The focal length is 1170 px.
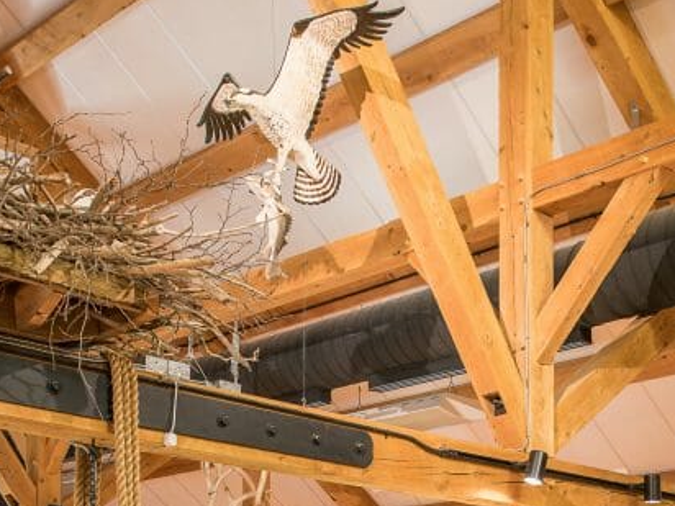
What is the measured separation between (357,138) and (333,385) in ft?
4.38

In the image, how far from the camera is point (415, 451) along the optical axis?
4.32 m

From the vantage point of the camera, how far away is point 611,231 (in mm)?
4236

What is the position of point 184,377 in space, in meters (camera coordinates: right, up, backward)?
(-0.43, -0.35, -3.32)

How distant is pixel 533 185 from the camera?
15.1ft

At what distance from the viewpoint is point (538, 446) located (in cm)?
447

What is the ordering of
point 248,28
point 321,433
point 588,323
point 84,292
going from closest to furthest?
point 84,292, point 321,433, point 588,323, point 248,28

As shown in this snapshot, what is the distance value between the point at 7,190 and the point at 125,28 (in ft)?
13.9

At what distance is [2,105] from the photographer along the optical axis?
22.9 ft

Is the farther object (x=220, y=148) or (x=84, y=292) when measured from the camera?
(x=220, y=148)

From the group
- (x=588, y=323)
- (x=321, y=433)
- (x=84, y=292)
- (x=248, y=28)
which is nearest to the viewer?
(x=84, y=292)

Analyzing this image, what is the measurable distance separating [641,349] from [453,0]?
1870mm

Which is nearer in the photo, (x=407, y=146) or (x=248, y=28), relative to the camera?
(x=407, y=146)

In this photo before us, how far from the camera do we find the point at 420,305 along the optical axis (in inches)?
224

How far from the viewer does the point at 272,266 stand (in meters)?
4.19

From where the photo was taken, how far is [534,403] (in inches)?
176

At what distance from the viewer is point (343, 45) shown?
408cm

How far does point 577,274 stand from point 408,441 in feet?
2.89

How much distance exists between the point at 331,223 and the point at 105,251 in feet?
13.8

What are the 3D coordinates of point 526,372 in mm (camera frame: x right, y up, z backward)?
(721, -456, -4431)

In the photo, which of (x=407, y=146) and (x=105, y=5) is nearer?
(x=407, y=146)

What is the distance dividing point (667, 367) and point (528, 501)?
2.21 metres

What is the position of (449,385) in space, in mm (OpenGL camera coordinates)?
(704, -833, -7322)
